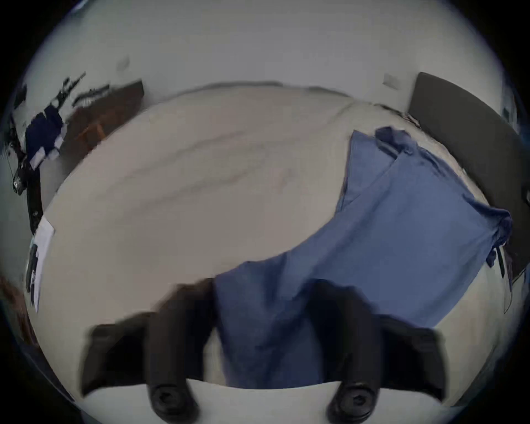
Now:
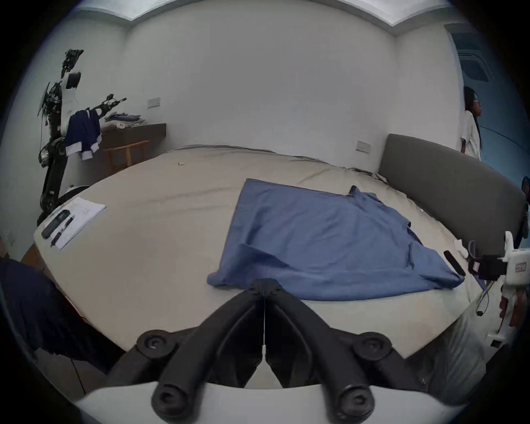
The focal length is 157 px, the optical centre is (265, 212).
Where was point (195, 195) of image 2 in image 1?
[151, 166]
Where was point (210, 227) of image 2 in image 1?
[164, 263]
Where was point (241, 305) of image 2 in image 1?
on the gripper
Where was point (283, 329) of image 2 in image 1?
on the gripper
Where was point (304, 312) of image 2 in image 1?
on the gripper
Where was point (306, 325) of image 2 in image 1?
on the gripper
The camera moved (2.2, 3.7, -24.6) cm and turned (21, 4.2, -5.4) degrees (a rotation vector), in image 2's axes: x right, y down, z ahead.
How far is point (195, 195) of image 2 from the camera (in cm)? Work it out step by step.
In image 1: (151, 166)
Lens distortion: too large to triangulate
Estimated depth ≈ 45.0 cm
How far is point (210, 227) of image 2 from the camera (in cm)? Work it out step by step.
In image 1: (164, 263)
Lens distortion: too large to triangulate
Estimated depth ≈ 33.0 cm
